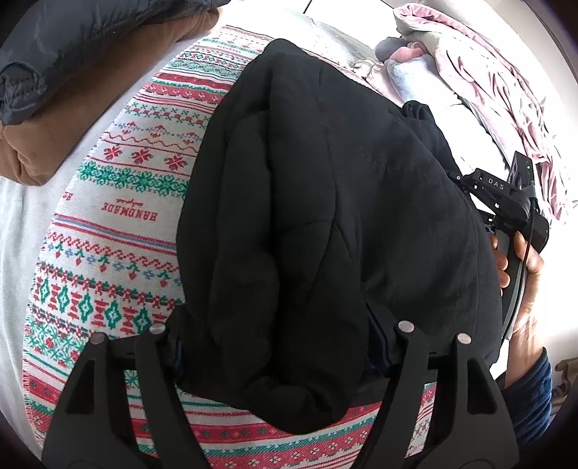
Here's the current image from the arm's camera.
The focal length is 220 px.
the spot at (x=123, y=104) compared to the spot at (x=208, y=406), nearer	The spot at (x=208, y=406)
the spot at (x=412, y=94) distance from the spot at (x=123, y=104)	62cm
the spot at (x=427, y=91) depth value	41cm
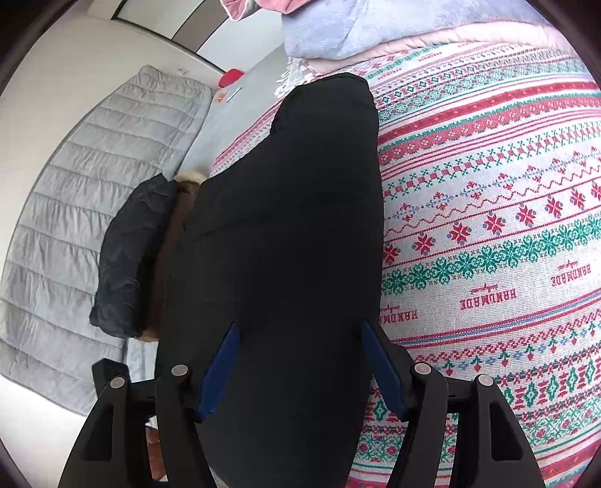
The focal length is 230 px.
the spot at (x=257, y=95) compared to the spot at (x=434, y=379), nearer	The spot at (x=434, y=379)
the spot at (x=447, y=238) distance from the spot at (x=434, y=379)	12cm
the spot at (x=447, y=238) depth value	15cm
